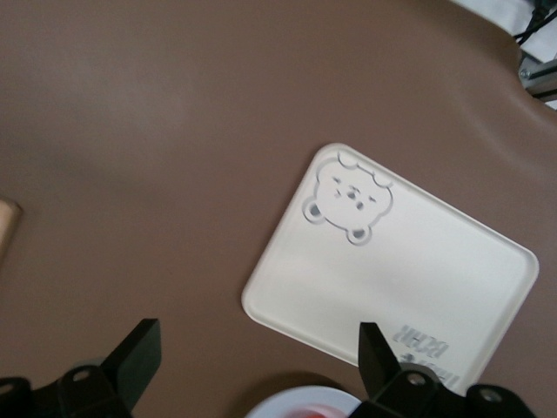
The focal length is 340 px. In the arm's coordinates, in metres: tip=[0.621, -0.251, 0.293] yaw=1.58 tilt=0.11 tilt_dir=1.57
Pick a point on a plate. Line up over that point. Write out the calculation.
Plate: pixel (305, 405)
Spot straight below the gripper: (249, 240)
Gap right in the picture ≈ 0.071 m
Gap up in the picture ≈ -0.235 m
Picture right, in the arm's axes = (cos(yaw), sin(yaw)) = (cos(1.58), sin(1.58)) = (-0.009, 1.000)
Picture up, in the arm's axes = (-sin(yaw), cos(yaw)) = (-1.000, -0.009)
Move = gap right · picture right + gap up · picture up = 0.071 · (-0.009, 1.000) + (-0.235) · (-1.000, -0.009) = (0.234, 0.073) m
Target = tip + move = (0.621, -0.251) + (0.234, 0.073) = (0.855, -0.178) m
Distance to move = √(0.234² + 0.073²) = 0.245 m
Lined up to begin with (within 0.02 m)? 0.245 ≥ 0.02, so no
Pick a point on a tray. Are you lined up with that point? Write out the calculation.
Tray: pixel (400, 271)
Spot straight below the gripper: (249, 240)
Gap right in the picture ≈ 0.212 m
Gap up in the picture ≈ -0.052 m
Picture right, in the arm's axes = (cos(yaw), sin(yaw)) = (cos(1.58), sin(1.58)) = (-0.009, 1.000)
Picture up, in the arm's axes = (-sin(yaw), cos(yaw)) = (-1.000, -0.009)
Move = gap right · picture right + gap up · picture up = 0.212 · (-0.009, 1.000) + (-0.052) · (-1.000, -0.009) = (0.050, 0.212) m
Target = tip + move = (0.621, -0.251) + (0.050, 0.212) = (0.671, -0.039) m
Distance to move = √(0.050² + 0.212²) = 0.218 m
Lined up (within 0.02 m)? 0.218 ≥ 0.02, so no
